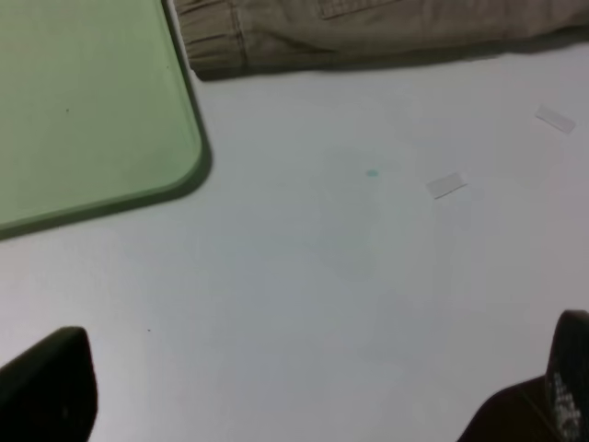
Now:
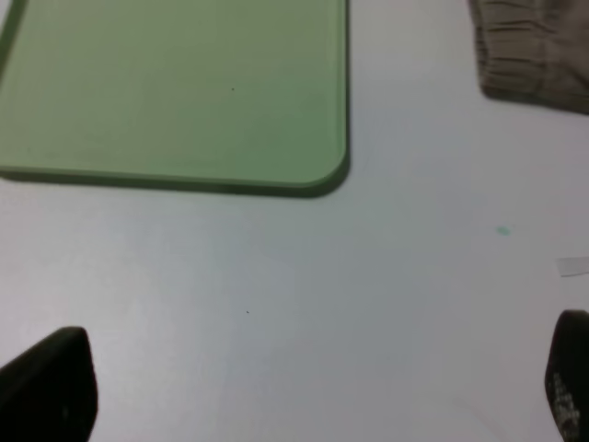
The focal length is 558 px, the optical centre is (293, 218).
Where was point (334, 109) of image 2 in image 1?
[179, 101]
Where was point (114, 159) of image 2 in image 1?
out of view
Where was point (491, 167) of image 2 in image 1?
[345, 116]
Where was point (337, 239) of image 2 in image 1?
[219, 230]
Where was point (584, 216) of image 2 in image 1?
[439, 137]
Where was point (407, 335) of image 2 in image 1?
[310, 300]
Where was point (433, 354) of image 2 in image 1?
[339, 309]
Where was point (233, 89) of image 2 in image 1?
[68, 110]
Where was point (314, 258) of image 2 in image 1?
[201, 255]
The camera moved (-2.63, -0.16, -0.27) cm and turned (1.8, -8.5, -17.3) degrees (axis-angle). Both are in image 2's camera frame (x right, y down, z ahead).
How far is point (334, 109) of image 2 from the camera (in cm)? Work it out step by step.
In image 1: (179, 101)
Lens distortion: small
Without the rotation = (179, 101) rotated by (-1.8, 8.5, 17.3) degrees = (299, 105)
Parallax in x = 299 − 334 = -35 px
Pixels from centre = 299 − 293 = 6 px
Depth = (focal length × move right − pixels from centre × move ahead) ÷ parallax = (558 × (-2.63) − 6 × (-0.27)) ÷ (-35) = (-1467.54 − (-1.62)) ÷ (-35) = -1465.92 ÷ (-35) = 41.9 cm
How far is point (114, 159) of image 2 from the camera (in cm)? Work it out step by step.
In image 1: out of view, so can't triangulate
Depth ≈ 39.5 cm
